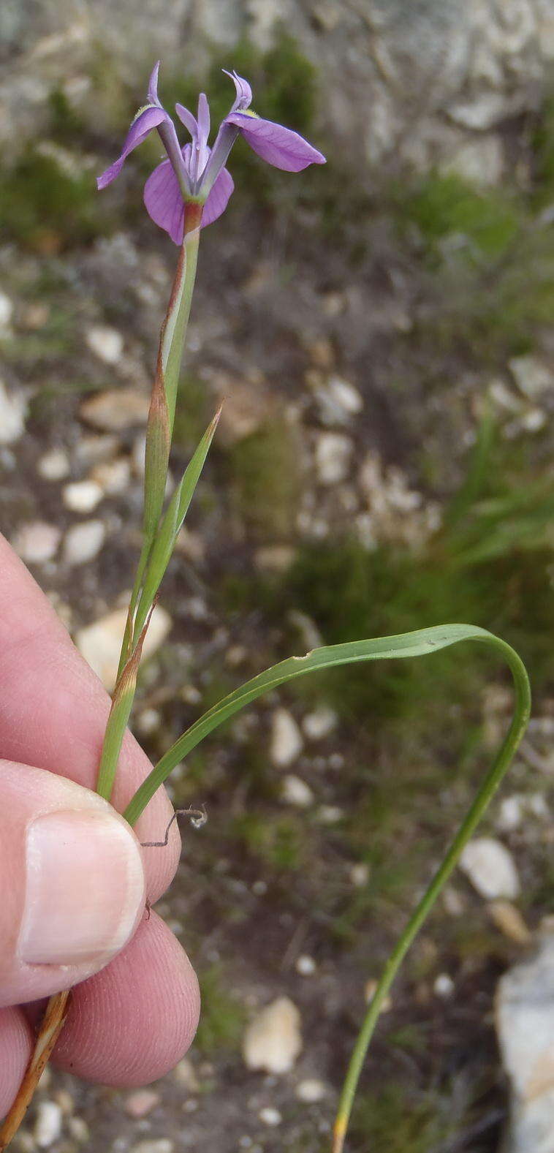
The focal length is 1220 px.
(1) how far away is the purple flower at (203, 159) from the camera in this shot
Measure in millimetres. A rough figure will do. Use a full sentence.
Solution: Measured from the camera, the purple flower at (203, 159) is 116 mm away.
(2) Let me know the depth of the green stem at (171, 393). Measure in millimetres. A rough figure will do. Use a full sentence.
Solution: The green stem at (171, 393) is at a depth of 115 mm.
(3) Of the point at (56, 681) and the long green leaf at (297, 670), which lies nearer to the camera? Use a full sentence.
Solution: Of the point at (56, 681) and the long green leaf at (297, 670), the lower depth value goes to the long green leaf at (297, 670).
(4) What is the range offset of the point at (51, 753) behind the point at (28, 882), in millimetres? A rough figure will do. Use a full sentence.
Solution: The camera's distance to the point at (51, 753) is greater than its distance to the point at (28, 882) by 26 mm.
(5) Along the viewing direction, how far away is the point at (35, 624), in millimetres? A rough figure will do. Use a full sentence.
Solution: The distance from the camera to the point at (35, 624) is 163 mm.
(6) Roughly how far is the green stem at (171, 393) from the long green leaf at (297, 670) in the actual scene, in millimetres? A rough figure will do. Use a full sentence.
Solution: Taking depth into account, the green stem at (171, 393) and the long green leaf at (297, 670) are 29 mm apart.
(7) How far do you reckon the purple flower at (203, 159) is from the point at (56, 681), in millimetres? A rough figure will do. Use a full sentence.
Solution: The purple flower at (203, 159) and the point at (56, 681) are 72 mm apart.
